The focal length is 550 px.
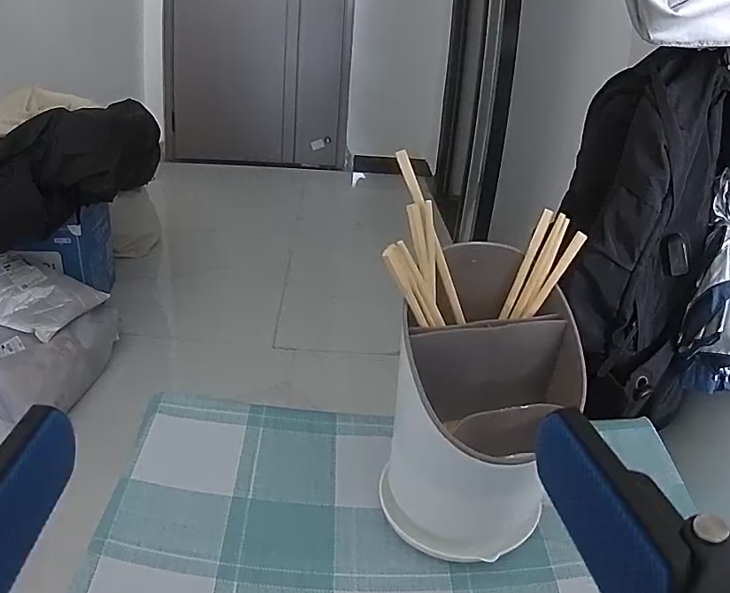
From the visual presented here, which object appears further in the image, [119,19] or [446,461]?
[119,19]

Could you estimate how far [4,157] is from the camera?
87.5 cm

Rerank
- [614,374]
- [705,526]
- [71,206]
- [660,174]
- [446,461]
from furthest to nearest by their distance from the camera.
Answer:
[71,206]
[614,374]
[660,174]
[446,461]
[705,526]

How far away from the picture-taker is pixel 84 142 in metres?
0.969

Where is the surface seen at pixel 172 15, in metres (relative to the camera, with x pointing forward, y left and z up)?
(2.131, 0.851, 1.277)

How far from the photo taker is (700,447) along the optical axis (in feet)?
1.707

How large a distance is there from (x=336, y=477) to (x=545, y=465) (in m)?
0.305

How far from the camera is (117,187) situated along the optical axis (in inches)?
40.98

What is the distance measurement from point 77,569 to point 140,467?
0.100 metres

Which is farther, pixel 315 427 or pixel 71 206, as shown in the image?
pixel 71 206

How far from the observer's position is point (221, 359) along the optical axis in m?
1.183

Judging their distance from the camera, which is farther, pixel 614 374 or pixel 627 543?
pixel 614 374

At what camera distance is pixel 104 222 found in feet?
4.165

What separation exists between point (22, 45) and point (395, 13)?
5.198 feet

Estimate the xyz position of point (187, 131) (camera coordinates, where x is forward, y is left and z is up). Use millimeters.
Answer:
(2423, 841, 787)

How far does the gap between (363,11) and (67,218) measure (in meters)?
1.687

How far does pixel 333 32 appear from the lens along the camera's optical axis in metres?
2.217

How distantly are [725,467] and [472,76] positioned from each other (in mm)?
1792

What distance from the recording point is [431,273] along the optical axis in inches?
12.70

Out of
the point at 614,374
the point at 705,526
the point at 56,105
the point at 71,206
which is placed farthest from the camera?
the point at 56,105

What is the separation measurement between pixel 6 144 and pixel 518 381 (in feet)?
3.373

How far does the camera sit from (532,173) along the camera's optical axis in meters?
1.122

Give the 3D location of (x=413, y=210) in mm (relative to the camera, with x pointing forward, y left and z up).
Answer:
(300, -27, 48)
